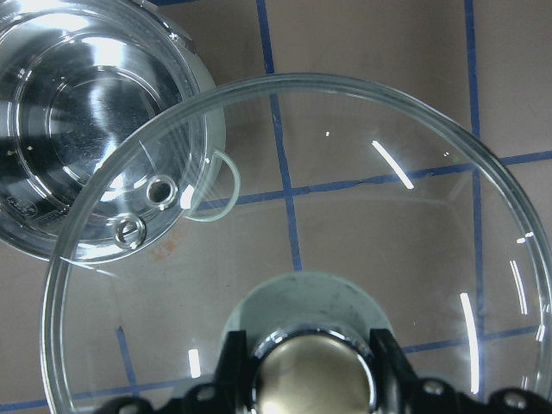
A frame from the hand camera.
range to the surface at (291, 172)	490mm.
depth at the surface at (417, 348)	544mm.
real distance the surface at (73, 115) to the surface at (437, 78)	416mm.
